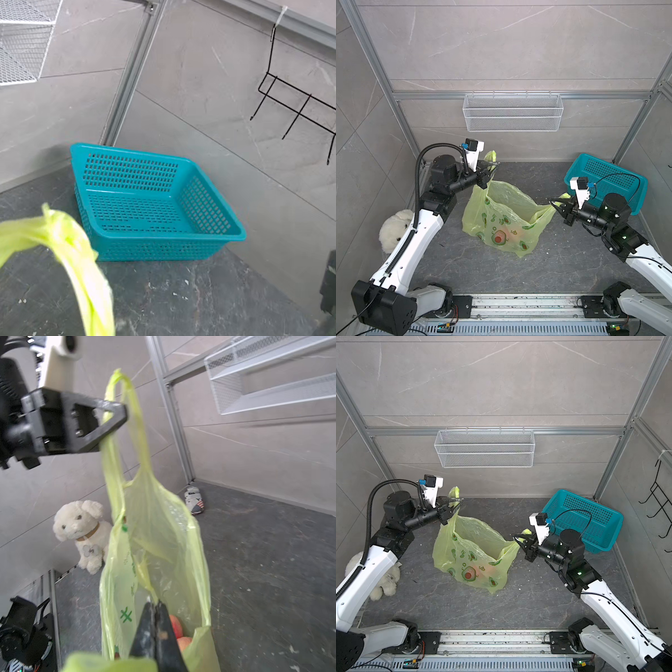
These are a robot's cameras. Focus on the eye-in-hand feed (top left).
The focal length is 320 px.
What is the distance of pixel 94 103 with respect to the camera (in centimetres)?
81.5

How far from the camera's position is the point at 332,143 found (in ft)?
2.40

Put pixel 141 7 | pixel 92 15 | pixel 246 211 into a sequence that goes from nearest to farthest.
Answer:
pixel 92 15, pixel 141 7, pixel 246 211

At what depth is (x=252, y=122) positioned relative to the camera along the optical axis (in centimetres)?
79.0

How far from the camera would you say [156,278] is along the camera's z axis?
2.142ft

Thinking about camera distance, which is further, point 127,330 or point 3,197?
point 3,197

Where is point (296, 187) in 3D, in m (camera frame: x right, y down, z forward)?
(0.276, 0.040, 0.790)

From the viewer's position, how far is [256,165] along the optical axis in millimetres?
816

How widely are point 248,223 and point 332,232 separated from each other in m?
0.17

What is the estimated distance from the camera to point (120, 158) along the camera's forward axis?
30.27 inches

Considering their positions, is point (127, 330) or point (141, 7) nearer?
point (127, 330)

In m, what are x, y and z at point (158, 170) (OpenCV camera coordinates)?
(-0.032, 0.003, 0.837)

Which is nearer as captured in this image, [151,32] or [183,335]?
[183,335]

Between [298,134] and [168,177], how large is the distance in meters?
0.31

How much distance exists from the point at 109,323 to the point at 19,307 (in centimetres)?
48.5

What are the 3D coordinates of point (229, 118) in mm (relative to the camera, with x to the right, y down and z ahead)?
(137, -113, 814)

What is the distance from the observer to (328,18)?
2.212 ft

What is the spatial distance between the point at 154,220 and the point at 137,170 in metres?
0.12

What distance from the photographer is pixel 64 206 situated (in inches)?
27.19

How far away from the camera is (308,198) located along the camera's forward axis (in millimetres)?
783

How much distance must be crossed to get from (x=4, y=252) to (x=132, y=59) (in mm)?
837

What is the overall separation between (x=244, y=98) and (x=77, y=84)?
38.7 centimetres

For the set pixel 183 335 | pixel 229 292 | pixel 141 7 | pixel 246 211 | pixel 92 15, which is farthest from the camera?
pixel 246 211
